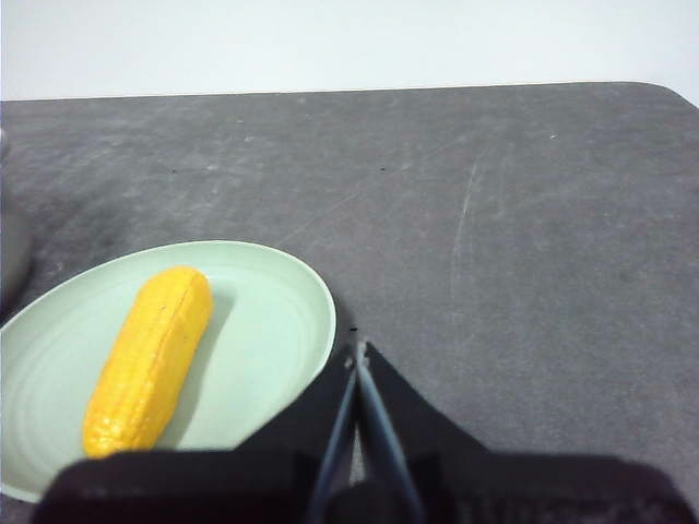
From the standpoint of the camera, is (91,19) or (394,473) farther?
(91,19)

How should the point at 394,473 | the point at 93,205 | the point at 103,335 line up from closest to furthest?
the point at 394,473 < the point at 103,335 < the point at 93,205

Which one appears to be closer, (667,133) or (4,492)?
(4,492)

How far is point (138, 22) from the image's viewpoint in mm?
727

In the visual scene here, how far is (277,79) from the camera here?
2.474 ft

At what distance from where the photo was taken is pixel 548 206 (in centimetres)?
42.4

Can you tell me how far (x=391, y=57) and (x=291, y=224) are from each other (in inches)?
16.10

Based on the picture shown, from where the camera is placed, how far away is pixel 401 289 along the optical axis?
34.2cm

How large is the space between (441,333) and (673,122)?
45.0 cm

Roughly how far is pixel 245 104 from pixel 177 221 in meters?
0.342

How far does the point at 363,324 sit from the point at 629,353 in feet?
0.511

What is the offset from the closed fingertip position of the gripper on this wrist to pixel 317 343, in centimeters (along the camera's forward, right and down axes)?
(15.3, -2.4, 2.2)

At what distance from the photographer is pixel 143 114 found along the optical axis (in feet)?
2.326

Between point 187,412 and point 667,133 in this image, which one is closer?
point 187,412

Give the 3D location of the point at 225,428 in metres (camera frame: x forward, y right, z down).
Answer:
(0.252, -0.068, 0.086)

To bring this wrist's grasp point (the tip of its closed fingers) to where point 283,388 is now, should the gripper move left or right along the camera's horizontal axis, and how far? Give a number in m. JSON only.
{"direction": "left", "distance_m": 0.041}

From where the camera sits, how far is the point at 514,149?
530 mm

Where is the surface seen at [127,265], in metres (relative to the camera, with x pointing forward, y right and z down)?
(0.347, -0.162, 0.004)

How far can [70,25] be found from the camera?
0.739m

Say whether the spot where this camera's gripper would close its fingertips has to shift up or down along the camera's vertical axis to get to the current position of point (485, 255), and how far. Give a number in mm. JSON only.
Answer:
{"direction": "up", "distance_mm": 29}

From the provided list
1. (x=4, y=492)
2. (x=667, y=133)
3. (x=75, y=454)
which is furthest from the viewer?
(x=667, y=133)

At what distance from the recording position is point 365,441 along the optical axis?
11.2 cm

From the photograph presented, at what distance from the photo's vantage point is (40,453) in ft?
0.803

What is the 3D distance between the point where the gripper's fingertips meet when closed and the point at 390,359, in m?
0.160

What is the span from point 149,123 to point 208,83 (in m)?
0.144

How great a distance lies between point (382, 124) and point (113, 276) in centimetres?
38.6

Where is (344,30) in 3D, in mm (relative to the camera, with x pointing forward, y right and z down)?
(705, -20, -329)
